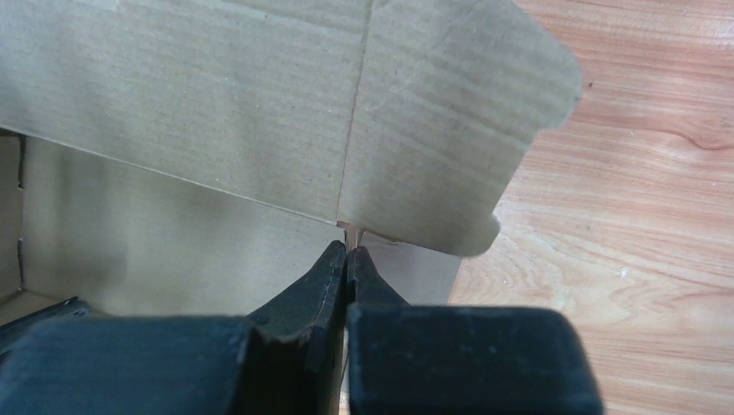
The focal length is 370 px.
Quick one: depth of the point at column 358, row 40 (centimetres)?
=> 15.3 cm.
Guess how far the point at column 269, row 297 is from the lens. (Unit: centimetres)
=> 19.3 cm from the camera.
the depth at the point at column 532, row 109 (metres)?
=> Its depth is about 0.153 m.
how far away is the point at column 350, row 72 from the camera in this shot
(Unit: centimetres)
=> Close to 15.6 cm.
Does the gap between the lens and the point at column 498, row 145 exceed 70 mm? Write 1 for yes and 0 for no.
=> 1
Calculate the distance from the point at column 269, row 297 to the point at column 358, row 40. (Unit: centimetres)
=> Looks like 13.2 cm.
